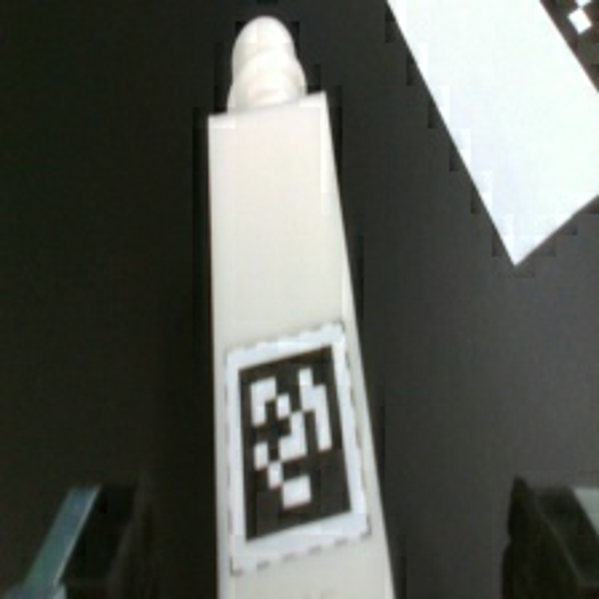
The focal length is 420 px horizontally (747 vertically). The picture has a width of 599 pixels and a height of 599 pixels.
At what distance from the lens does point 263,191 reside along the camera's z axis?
0.335 feet

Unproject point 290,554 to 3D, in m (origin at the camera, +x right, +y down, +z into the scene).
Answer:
(-0.002, 0.027, 0.077)

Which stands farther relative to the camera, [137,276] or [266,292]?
[137,276]

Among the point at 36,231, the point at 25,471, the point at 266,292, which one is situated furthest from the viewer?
the point at 36,231

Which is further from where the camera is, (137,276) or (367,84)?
(367,84)

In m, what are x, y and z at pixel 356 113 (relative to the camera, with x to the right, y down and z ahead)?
(0.019, -0.036, 0.149)

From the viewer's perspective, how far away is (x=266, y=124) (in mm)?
108

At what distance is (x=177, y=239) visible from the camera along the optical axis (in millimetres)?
137

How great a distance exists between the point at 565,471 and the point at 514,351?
2.1 cm

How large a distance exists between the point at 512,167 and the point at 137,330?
0.402ft

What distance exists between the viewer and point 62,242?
0.139m

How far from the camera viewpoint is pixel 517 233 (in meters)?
0.131

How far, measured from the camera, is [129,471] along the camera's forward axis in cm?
11.4

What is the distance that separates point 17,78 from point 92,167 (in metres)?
0.046

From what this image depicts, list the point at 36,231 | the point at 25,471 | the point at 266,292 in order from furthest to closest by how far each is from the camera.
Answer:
the point at 36,231 > the point at 25,471 > the point at 266,292

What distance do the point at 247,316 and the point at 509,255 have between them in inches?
3.31

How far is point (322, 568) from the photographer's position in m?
0.076

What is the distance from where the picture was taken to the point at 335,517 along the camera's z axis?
3.10 inches

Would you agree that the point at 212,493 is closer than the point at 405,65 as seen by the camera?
Yes

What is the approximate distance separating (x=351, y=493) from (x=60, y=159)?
0.127 m

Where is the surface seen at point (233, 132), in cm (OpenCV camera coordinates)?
(-1.8, -2.3, 10.8)

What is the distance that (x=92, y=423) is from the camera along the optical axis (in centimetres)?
11.9

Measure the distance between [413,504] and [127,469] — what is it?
0.076 m
